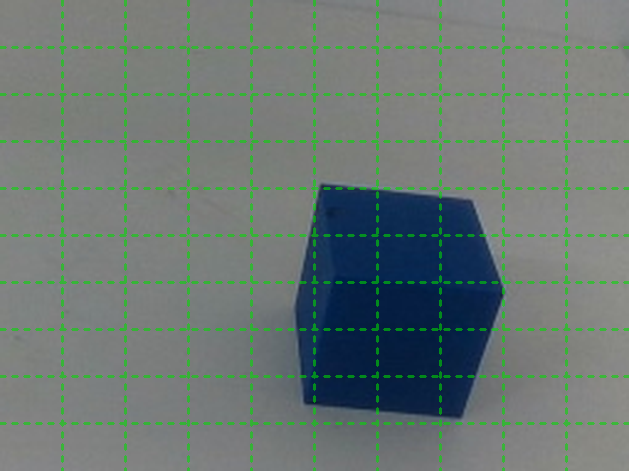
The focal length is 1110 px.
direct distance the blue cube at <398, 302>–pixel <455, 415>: 0.05 meters
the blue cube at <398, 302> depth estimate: 0.33 meters
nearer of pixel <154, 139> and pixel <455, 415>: pixel <455, 415>
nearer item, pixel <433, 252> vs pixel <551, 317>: pixel <433, 252>
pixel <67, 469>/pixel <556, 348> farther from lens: pixel <556, 348>
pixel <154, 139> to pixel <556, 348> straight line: 0.19 meters
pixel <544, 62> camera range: 0.62 meters
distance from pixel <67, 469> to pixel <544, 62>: 0.40 meters
